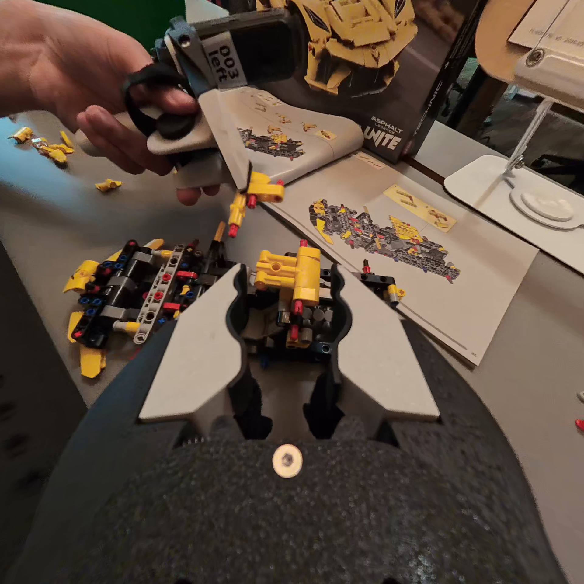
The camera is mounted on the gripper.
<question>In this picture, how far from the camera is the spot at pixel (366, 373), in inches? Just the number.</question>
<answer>2.8</answer>
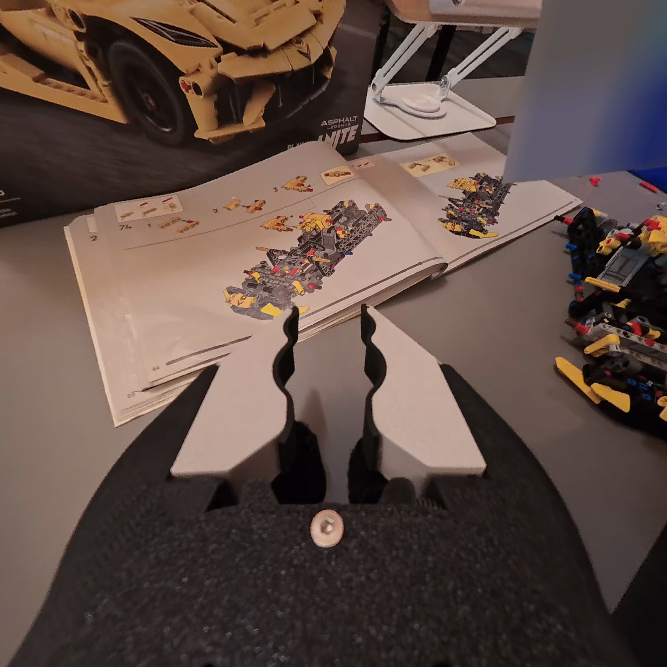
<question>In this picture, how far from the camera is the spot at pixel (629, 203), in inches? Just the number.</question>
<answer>14.8</answer>
